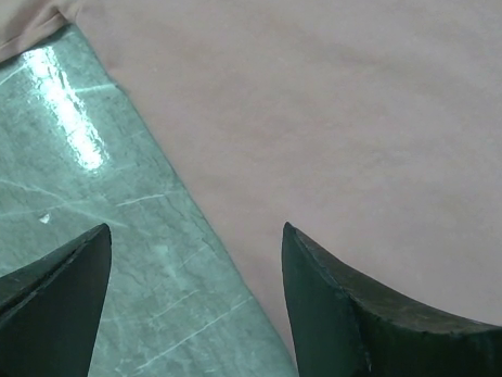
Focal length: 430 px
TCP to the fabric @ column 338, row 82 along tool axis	14 cm
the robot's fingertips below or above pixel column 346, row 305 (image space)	above
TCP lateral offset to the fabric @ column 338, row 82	9 cm right
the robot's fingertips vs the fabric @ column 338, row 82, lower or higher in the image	lower
